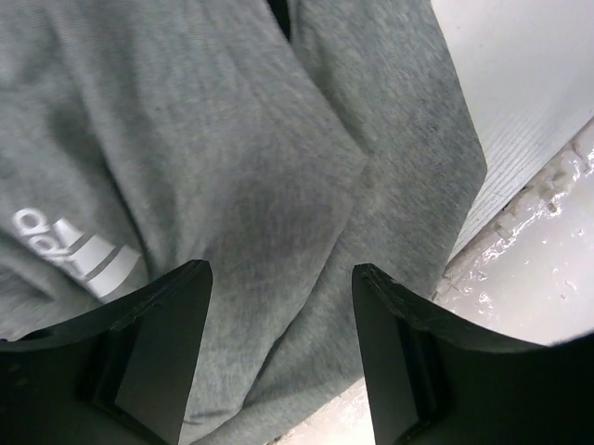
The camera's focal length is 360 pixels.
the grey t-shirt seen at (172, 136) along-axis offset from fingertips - 3.6 cm
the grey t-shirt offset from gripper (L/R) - 4.2 cm to the left
